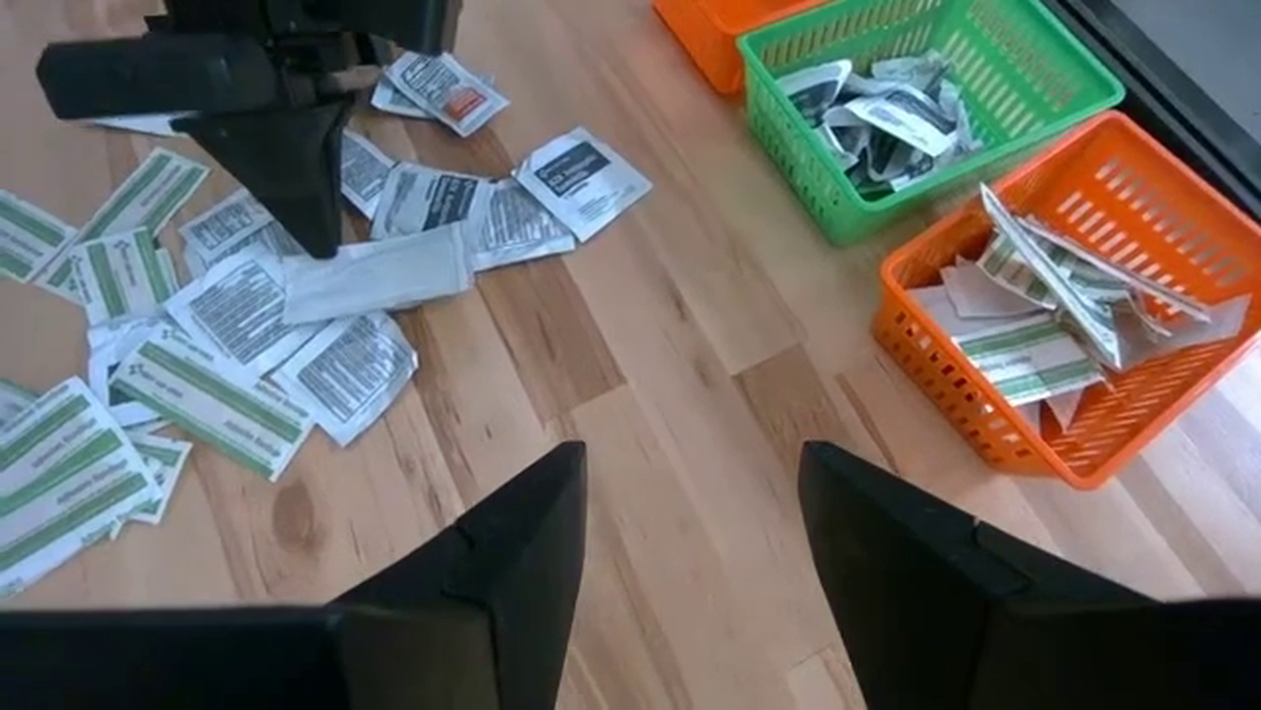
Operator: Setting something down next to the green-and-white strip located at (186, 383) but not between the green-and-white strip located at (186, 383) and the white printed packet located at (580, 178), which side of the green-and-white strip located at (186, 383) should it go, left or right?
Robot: left
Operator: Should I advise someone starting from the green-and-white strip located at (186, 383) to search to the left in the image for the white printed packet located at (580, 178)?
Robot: no
